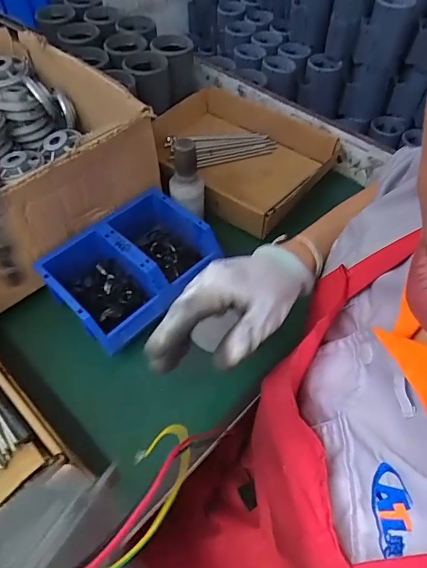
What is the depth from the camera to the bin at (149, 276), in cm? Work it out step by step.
Edge pixels: (83, 326), (206, 223)
Real span across the view ≈ 22.4 cm
Span in the image = √((206 − 83)² + (326 − 223)²) = 160 px
Focal length ≈ 420 px
Distance = focal length × real span ÷ span in the image = 420 × 22.4 ÷ 160 = 58.8 cm
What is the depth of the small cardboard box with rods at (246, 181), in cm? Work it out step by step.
Edge pixels: (156, 118), (306, 193)
Real span across the view ≈ 29.9 cm
Span in the image = √((306 − 156)² + (193 − 118)²) = 168 px
Distance = focal length × real span ÷ span in the image = 420 × 29.9 ÷ 168 = 74.8 cm
